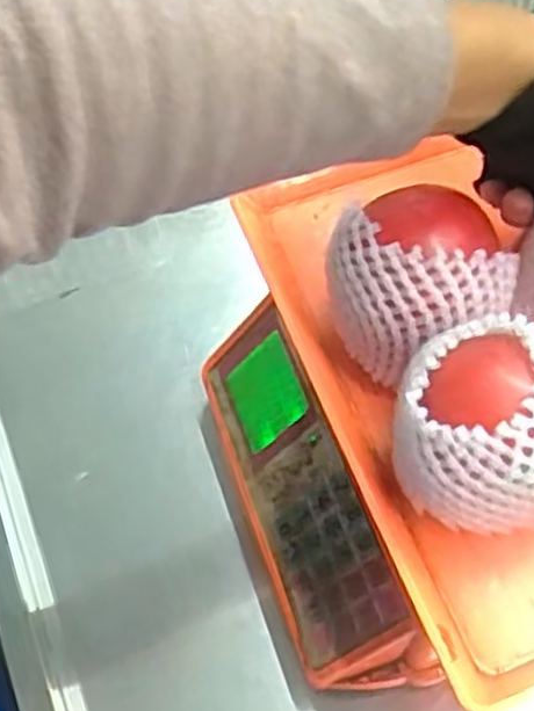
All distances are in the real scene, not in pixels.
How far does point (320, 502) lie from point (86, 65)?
0.255 metres

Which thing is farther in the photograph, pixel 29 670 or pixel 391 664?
pixel 29 670

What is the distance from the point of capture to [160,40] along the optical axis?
0.252m

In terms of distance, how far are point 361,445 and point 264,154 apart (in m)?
0.155

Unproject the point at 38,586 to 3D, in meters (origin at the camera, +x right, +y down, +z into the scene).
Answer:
(-0.208, 0.211, 0.752)

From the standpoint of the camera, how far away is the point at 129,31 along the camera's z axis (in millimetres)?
248

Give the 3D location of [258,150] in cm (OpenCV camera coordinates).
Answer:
(-0.3, -6.9, 28.6)

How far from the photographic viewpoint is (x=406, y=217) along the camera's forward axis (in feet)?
1.234

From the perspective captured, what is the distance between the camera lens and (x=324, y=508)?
16.79 inches

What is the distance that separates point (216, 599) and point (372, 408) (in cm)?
43.5

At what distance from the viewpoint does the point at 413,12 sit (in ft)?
0.955

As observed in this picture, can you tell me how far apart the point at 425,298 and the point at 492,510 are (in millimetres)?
95

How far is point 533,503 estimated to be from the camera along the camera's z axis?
12.37 inches

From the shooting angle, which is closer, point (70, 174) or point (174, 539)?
point (70, 174)

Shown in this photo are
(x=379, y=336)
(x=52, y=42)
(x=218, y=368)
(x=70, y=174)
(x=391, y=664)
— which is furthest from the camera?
(x=218, y=368)

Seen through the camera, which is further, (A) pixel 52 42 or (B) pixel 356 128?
(B) pixel 356 128

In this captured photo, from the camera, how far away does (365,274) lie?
0.364 metres

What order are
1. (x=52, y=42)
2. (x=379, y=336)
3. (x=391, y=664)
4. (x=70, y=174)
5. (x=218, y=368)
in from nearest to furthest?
1. (x=52, y=42)
2. (x=70, y=174)
3. (x=379, y=336)
4. (x=391, y=664)
5. (x=218, y=368)

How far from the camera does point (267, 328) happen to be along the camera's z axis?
47.9 cm

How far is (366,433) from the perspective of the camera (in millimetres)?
388

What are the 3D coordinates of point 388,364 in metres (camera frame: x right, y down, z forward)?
(0.057, 0.005, 0.387)

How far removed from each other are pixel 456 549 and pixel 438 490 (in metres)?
0.051

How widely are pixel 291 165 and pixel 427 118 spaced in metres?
0.053
